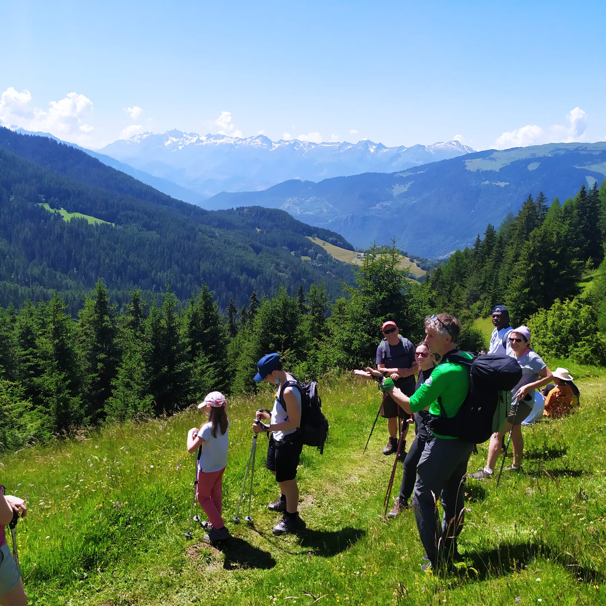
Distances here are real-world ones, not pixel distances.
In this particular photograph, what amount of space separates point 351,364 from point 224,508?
1130 cm

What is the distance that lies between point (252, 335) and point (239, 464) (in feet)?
88.7

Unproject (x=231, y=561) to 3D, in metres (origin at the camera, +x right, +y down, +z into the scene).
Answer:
(-0.88, 3.21, 5.04)

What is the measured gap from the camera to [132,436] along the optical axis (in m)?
9.48

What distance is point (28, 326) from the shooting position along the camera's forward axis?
46.7 m

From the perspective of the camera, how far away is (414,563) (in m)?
4.27

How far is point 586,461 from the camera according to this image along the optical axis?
6383 millimetres

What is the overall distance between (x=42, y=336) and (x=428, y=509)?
43.3 metres

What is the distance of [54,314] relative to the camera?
35312 mm

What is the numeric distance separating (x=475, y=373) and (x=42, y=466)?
8.91 meters

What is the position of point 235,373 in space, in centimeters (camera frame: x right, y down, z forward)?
(-685, 718, 4134)

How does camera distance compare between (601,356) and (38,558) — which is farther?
(601,356)

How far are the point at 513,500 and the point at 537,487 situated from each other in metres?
0.39

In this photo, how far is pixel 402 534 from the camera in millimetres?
4938

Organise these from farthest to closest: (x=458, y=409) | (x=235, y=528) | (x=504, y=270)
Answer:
1. (x=504, y=270)
2. (x=235, y=528)
3. (x=458, y=409)

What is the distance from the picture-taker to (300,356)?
103 feet

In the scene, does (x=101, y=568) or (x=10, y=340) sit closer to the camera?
(x=101, y=568)

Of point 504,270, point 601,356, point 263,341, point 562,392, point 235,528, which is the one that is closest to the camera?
point 235,528

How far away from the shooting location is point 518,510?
516 centimetres

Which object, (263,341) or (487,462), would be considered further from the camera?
(263,341)

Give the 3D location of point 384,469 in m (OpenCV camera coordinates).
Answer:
(1.48, 3.02, 7.36)

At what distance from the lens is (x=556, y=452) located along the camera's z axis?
714 centimetres

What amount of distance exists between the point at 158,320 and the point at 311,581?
28.3m
